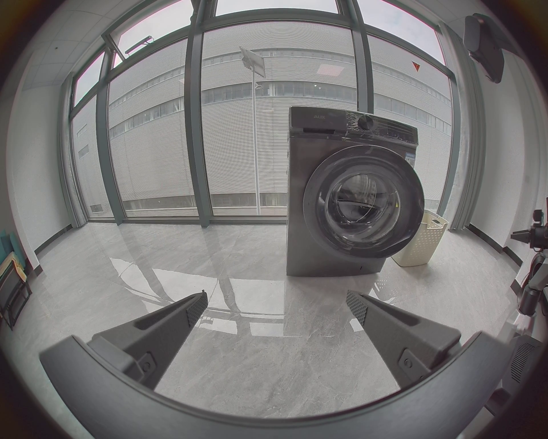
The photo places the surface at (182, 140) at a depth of 4 feet.
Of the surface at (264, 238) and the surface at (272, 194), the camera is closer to the surface at (264, 238).
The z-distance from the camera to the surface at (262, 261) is 3 feet.
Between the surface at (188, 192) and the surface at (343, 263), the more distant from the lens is the surface at (188, 192).
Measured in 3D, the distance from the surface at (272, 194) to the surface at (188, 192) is 3 feet.
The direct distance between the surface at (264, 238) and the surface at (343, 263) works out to 2 feet.
